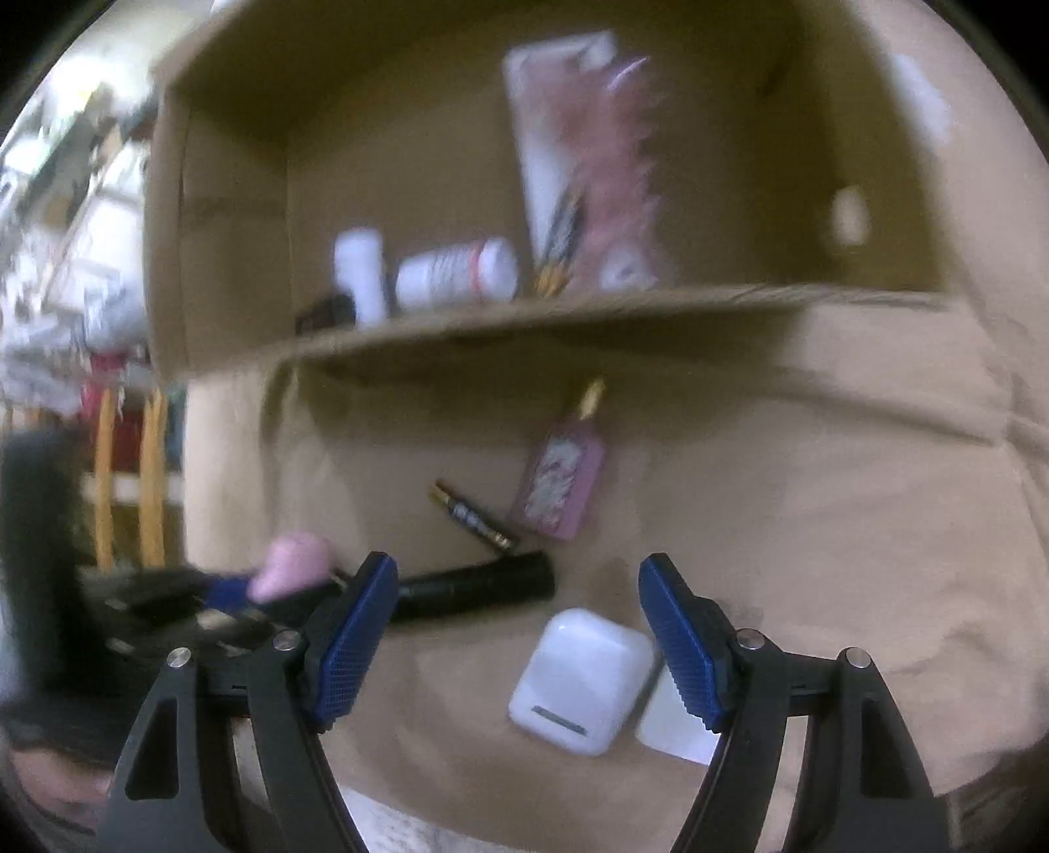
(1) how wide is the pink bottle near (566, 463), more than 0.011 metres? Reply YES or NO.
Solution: YES.
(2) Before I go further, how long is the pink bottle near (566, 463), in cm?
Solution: 6 centimetres.
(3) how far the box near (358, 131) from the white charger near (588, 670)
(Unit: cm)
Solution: 28 centimetres.
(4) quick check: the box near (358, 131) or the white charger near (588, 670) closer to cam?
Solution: The white charger.
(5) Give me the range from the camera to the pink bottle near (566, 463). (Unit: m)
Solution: 0.14 metres.
